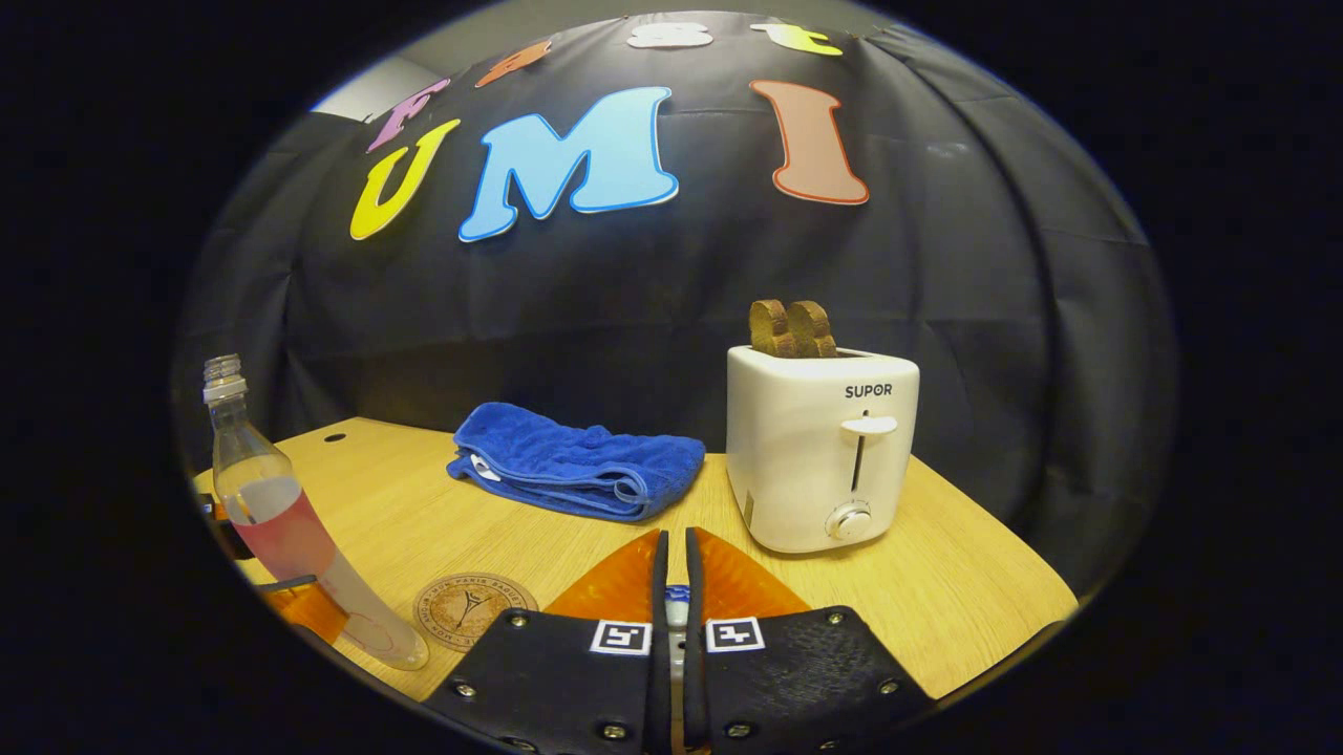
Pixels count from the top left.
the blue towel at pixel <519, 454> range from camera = 36.4 cm
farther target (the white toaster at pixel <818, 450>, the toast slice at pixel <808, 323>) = the toast slice
